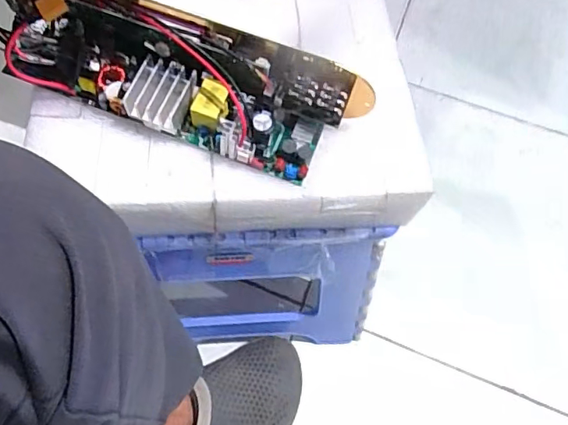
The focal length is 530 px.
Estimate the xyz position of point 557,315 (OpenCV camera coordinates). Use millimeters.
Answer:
(349, 129, 727)

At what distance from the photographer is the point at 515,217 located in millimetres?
747

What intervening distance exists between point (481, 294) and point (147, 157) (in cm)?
54.6

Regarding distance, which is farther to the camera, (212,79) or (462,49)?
(462,49)

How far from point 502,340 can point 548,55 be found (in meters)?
0.471

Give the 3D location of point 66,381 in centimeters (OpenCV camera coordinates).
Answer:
(-7.7, 5.9, 18.5)

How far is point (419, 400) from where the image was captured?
655 mm

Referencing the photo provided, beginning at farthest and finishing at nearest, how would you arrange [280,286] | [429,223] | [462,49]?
1. [462,49]
2. [429,223]
3. [280,286]

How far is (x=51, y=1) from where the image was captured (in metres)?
0.331

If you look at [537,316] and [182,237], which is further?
[537,316]

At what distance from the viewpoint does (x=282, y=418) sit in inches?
22.11

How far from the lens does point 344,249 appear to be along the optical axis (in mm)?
450

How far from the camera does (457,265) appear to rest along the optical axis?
2.464ft

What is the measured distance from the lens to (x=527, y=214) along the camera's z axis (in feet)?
2.444

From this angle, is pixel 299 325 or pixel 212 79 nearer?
pixel 212 79

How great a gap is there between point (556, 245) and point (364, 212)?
0.468 metres

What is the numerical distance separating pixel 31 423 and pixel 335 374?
503 millimetres

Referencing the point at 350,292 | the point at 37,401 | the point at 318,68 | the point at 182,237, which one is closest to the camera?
the point at 37,401

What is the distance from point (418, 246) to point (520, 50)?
0.393 metres

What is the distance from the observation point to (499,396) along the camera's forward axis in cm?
64.7

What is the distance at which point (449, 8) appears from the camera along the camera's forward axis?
2.973 ft

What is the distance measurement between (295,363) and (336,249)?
184 mm

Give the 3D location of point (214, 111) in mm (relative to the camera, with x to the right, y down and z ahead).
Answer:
(-47, -69, 351)
